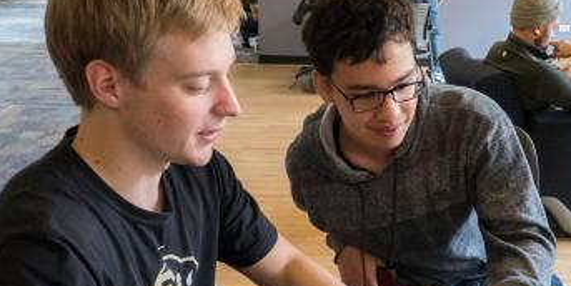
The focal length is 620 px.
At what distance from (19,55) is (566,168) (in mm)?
5693

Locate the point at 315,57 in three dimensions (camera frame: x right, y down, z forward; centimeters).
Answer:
(6, -16, 118)

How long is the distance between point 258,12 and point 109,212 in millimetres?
5636

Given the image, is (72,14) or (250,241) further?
(250,241)

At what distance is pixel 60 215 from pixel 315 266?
477mm

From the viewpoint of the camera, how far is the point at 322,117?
1.30 meters

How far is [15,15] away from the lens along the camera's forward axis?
9.80 m

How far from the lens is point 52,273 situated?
28.0 inches

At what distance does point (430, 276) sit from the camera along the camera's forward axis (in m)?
1.27

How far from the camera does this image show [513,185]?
3.69 feet

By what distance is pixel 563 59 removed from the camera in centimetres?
281

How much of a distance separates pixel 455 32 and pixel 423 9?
1.61 metres

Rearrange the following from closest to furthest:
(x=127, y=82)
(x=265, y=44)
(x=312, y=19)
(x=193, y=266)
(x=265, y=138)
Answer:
(x=127, y=82)
(x=193, y=266)
(x=312, y=19)
(x=265, y=138)
(x=265, y=44)

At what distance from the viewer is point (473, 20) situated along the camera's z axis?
601cm

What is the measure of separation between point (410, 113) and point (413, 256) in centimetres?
31

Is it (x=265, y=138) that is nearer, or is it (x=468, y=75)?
(x=468, y=75)

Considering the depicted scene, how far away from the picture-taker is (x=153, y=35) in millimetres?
790

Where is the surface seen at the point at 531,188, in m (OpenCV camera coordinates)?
(0.46, 0.09, 1.13)

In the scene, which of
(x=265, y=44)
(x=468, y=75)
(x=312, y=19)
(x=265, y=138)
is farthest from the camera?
(x=265, y=44)

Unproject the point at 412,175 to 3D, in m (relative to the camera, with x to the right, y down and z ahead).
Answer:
(0.25, 0.06, 1.21)

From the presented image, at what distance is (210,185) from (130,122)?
25 centimetres

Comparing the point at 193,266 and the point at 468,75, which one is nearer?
the point at 193,266

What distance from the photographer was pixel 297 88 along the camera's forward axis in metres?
5.32
